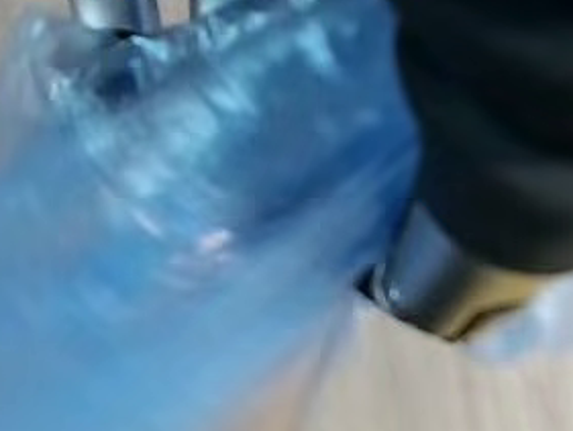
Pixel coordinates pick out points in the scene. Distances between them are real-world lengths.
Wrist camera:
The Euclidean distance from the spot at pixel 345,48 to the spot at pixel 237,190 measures 3cm.
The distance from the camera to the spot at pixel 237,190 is 10cm.
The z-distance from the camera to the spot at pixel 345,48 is 9cm.
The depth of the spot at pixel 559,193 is 7cm.
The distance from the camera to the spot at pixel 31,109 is 11cm.
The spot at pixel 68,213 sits 11cm from the camera.
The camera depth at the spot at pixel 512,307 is 10cm.
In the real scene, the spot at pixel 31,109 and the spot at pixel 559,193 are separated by 8cm, point to point.
